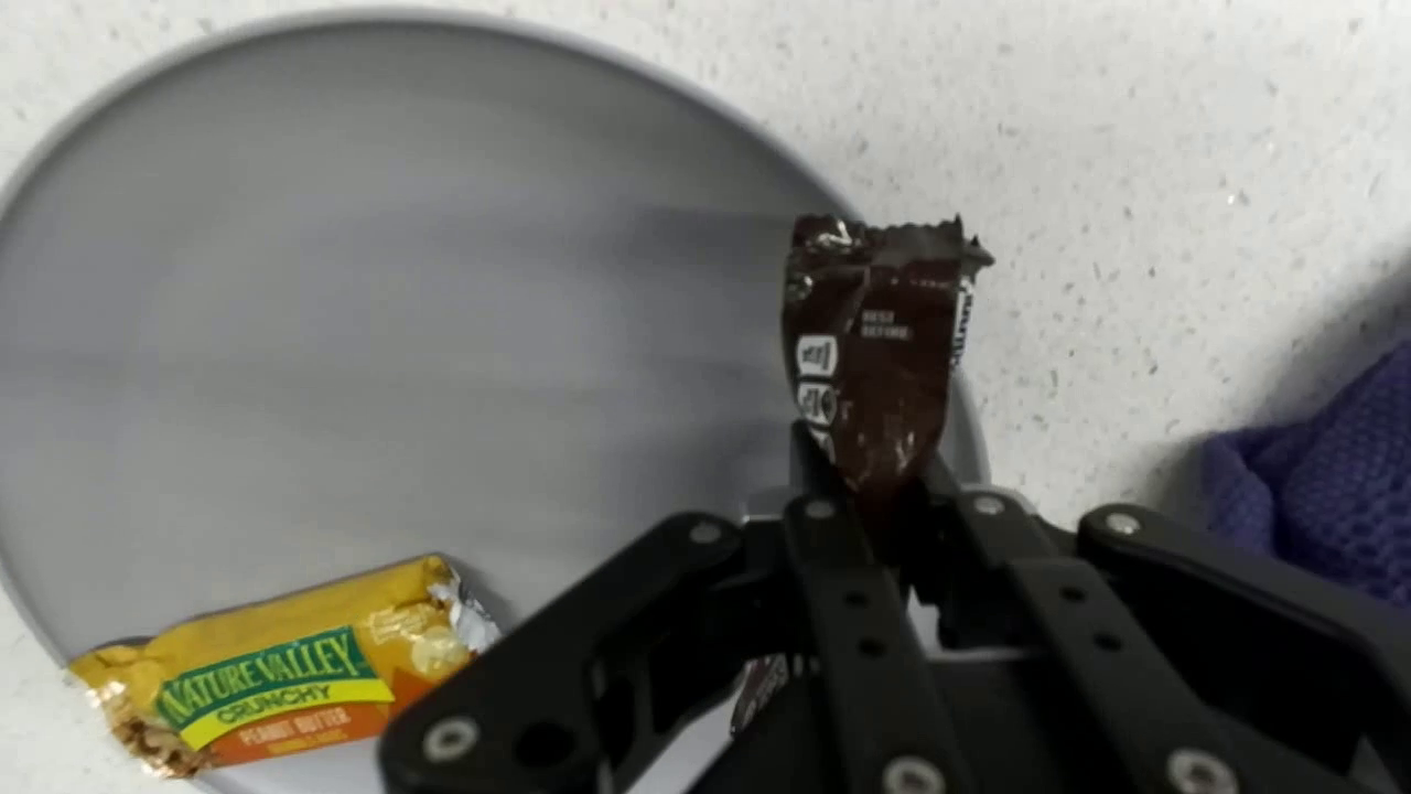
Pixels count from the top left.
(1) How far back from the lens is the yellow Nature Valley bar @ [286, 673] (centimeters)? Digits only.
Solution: 21.2
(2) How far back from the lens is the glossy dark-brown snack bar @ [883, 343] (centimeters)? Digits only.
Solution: 13.0
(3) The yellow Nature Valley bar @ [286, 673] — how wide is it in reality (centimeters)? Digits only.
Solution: 4.3
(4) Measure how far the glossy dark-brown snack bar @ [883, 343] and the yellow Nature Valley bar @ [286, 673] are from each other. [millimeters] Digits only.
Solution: 182
